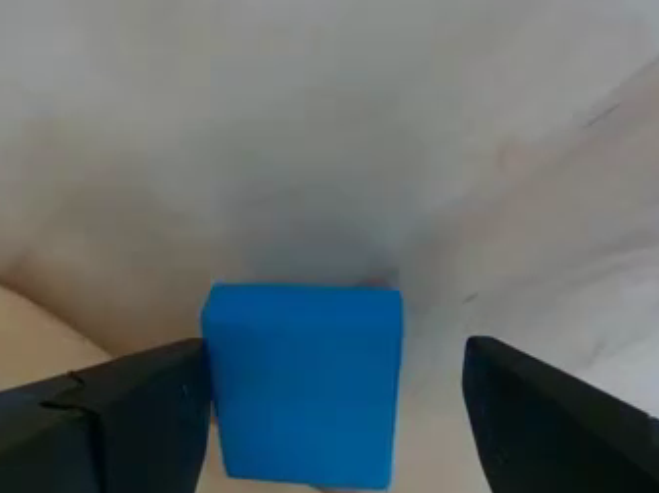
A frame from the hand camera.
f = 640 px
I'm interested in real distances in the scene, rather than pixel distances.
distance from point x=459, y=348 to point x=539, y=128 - 45 millimetres
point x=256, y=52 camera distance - 95 millimetres
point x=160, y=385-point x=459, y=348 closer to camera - Point x=160, y=385
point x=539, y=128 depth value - 98 millimetres
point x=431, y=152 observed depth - 101 millimetres
